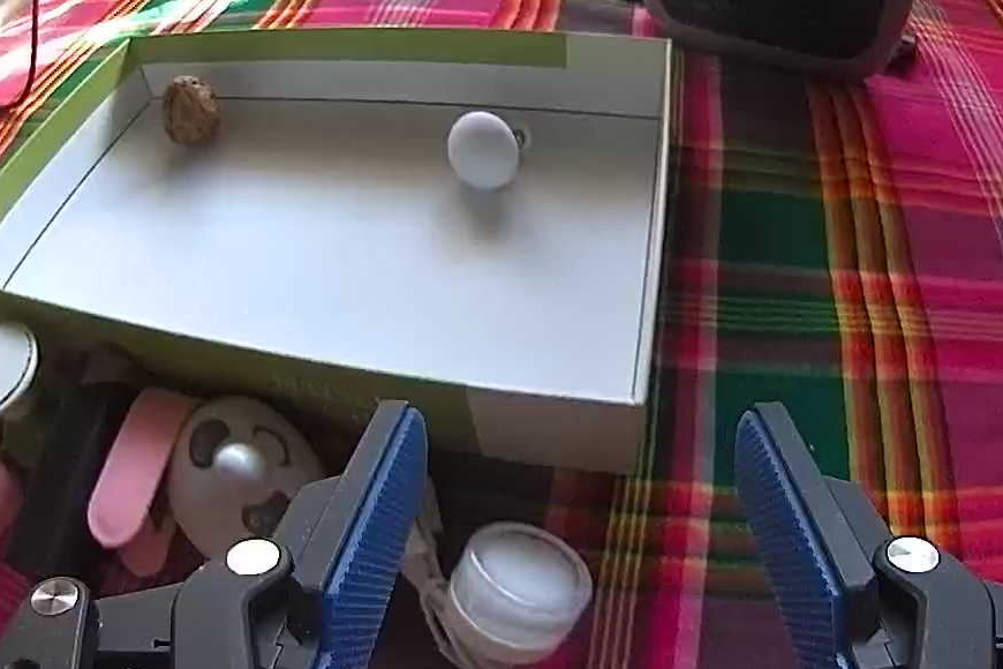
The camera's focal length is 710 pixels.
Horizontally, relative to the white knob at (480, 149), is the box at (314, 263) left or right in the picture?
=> Left
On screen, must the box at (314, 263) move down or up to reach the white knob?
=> Up
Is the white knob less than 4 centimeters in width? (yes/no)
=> Yes
